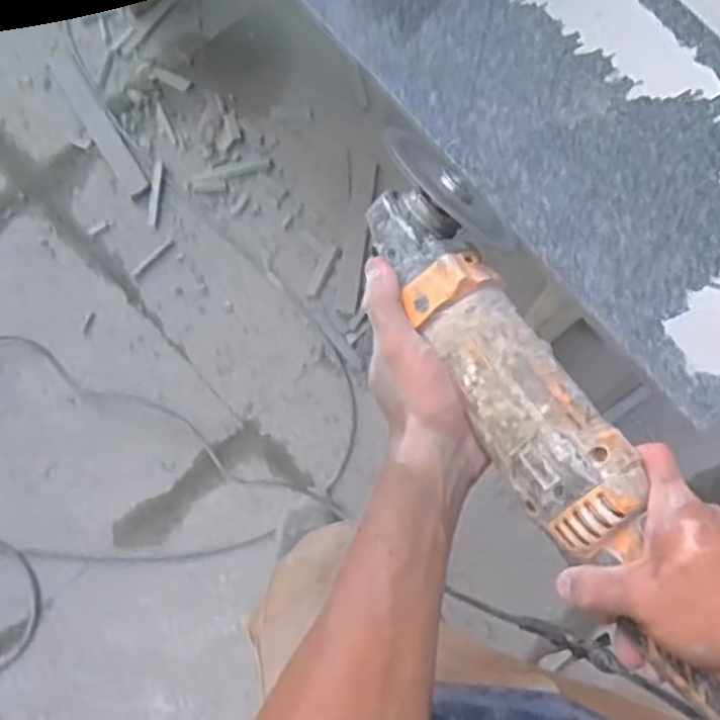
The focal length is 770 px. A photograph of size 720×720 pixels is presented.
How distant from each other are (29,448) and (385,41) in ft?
2.954

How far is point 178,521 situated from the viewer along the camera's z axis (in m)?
1.169

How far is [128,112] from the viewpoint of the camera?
4.204 ft

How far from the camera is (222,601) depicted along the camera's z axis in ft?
3.816

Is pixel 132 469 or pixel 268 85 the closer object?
pixel 132 469

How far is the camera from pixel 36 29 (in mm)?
1296

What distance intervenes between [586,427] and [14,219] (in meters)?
1.107

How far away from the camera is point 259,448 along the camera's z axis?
120.4 centimetres

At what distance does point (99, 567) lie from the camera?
3.801 ft

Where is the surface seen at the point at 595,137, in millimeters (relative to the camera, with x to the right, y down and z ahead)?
(158, -149, 513)

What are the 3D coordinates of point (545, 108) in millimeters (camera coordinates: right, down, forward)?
(126, -170, 519)

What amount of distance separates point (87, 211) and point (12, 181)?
0.133m

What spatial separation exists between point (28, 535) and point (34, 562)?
1.63 inches

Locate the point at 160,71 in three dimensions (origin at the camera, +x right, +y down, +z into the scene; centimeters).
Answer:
(-34.3, -49.5, 131.2)

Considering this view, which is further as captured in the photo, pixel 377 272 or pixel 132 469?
pixel 132 469

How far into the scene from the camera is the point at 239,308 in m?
1.245

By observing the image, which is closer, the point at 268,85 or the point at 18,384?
the point at 18,384

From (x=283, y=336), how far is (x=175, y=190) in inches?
11.65

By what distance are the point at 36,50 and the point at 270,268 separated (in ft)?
1.807

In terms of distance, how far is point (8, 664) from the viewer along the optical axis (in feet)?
3.684

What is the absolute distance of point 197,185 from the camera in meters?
1.267

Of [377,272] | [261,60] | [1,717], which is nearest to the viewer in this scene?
[377,272]

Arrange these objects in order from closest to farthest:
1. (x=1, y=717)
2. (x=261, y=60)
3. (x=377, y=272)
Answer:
(x=377, y=272) < (x=1, y=717) < (x=261, y=60)
